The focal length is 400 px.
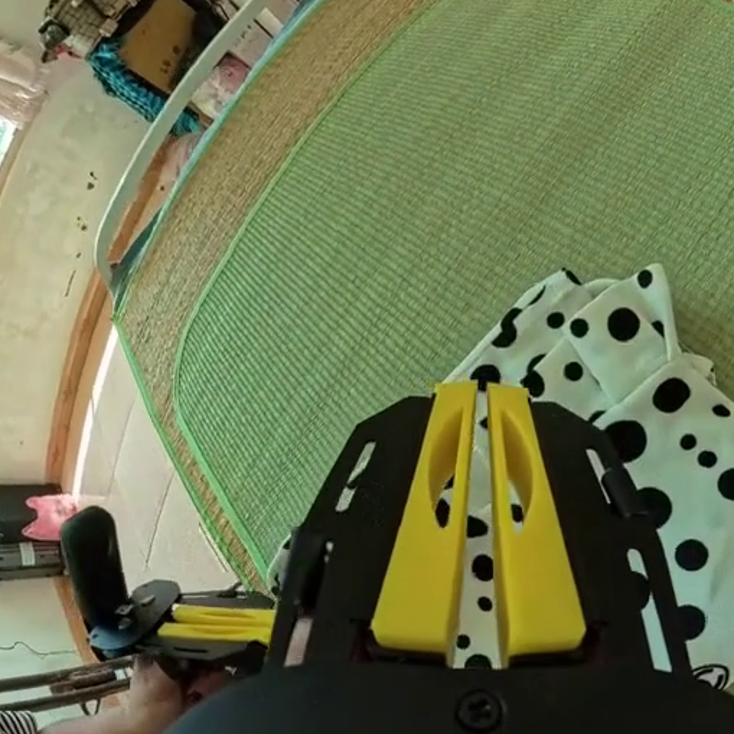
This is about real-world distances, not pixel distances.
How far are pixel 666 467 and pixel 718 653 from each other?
0.377 ft

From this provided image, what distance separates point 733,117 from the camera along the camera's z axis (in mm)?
174

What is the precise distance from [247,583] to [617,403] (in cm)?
37.3

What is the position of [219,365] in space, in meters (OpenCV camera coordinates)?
(-0.168, -0.003, 0.459)

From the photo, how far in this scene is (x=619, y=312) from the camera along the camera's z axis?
19.0cm

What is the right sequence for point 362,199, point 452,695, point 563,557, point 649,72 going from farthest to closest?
point 362,199, point 649,72, point 563,557, point 452,695

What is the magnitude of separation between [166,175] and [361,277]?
2390mm

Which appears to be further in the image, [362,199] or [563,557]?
[362,199]

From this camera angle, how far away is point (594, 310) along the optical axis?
7.75 inches

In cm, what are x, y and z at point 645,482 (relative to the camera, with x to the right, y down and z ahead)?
(14.6, 6.2, 17.5)

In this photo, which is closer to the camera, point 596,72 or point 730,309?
point 730,309

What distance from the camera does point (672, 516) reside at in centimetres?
16.1

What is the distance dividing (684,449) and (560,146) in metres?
0.235

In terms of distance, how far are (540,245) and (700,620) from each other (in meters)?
0.259

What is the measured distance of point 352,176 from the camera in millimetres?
389

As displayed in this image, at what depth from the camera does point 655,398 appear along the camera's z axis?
177 millimetres

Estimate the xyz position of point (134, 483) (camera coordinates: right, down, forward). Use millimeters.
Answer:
(-1120, 507, 1753)

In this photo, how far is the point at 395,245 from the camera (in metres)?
0.336

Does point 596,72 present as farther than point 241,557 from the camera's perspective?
No

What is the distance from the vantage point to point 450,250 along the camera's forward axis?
0.302 m

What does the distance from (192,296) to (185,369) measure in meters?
0.101

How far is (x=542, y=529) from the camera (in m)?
0.068

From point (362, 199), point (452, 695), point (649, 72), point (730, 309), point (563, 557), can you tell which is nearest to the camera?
point (452, 695)
